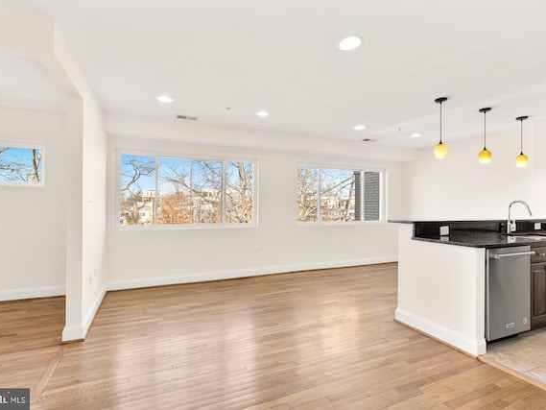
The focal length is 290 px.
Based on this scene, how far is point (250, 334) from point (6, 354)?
2210 millimetres

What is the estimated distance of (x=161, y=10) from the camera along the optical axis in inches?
77.1

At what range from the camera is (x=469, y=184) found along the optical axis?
18.9ft

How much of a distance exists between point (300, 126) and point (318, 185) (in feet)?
5.53

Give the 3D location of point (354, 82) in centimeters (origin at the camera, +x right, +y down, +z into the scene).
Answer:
(89, -135, 315)

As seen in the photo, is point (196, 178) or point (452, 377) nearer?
point (452, 377)

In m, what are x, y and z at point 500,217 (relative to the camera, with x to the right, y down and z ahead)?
(4.16, 0.23, 5.27)

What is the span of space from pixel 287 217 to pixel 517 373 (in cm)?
403

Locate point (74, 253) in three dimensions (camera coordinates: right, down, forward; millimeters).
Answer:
(-1997, 493, 2860)

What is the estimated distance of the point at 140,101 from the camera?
146 inches

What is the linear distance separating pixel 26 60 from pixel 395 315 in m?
4.57

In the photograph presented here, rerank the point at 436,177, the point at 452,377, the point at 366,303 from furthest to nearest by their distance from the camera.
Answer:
1. the point at 436,177
2. the point at 366,303
3. the point at 452,377

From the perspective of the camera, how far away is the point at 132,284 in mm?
4609

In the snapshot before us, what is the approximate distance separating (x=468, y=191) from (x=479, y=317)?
13.0 ft

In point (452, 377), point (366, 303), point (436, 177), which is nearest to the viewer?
point (452, 377)

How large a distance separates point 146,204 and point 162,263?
3.42 ft

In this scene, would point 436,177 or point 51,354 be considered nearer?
point 51,354

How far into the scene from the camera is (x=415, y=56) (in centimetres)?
256

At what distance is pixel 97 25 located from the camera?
2130 millimetres

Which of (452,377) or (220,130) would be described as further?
(220,130)

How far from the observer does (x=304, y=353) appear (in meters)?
2.60

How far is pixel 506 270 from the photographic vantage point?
276cm

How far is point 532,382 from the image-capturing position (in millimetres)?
2186
